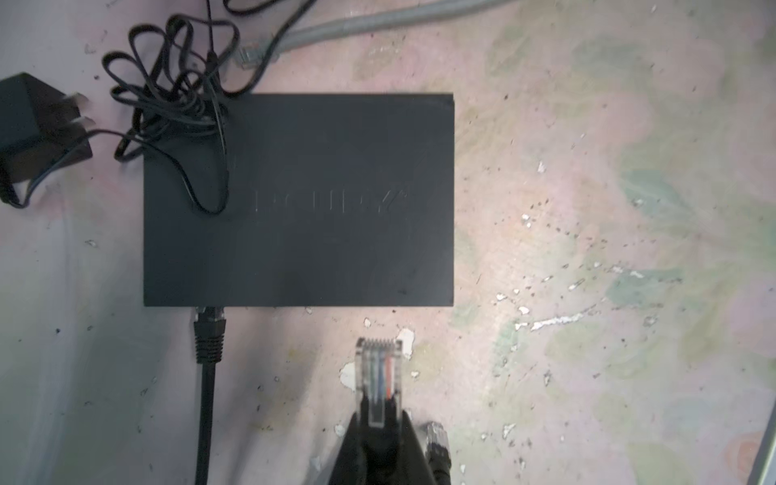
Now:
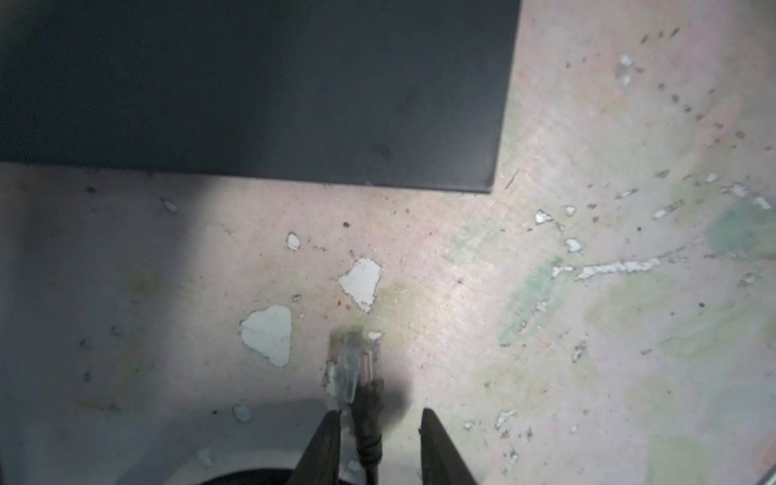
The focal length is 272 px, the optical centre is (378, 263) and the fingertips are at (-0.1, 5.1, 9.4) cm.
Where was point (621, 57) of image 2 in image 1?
[522, 216]
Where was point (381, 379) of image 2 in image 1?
[422, 404]
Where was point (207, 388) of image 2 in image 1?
[320, 413]
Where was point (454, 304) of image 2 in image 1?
[459, 351]
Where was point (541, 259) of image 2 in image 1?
[506, 320]
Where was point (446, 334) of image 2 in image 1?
[457, 370]
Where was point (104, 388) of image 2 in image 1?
[266, 415]
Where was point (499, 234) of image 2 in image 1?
[478, 308]
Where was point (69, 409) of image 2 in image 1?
[246, 429]
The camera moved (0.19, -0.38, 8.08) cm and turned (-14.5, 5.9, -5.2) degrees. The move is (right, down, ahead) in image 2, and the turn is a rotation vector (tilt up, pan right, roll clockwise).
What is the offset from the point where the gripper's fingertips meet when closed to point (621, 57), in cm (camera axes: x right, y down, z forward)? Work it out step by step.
In image 1: (522, 216)
Lens distortion: small
With the camera's turn undone = (522, 216) rotated by (14.5, -5.9, 5.2) degrees = (503, 157)
Shift in x = 503 - 621 = -118 px
Pixels from centre = 503 - 378 = 125 px
Depth = (focal length · move right - pixels from centre · move ahead) / shift = (272 · 0.19 - 125 · 8.08) / (-118) = (51.68 - 1010) / (-118) = -958.32 / (-118) = 8.1 cm
Right of the camera ≈ 7.3 cm
Down from the camera ≈ -5.7 cm
From the fingertips = (right, down, depth) - fingertips = (7.3, -5.7, 8.1) - (-0.1, 5.1, 9.4) = (7.4, -10.8, -1.3) cm
Would closing now pinch that exact spot? no
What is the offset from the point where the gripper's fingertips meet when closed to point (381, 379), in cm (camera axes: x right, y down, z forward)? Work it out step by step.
In image 1: (422, 404)
Lens distortion: small, but non-square pixels can throw off triangulation
Depth by eye ≈ 10.1 cm
Right of the camera ≈ 0.1 cm
Down from the camera ≈ 4.0 cm
From the fingertips = (right, down, depth) - fingertips = (0.1, 4.0, 10.1) - (-0.1, 5.1, 9.4) = (0.2, -1.1, 0.7) cm
Would closing now pinch that exact spot? maybe
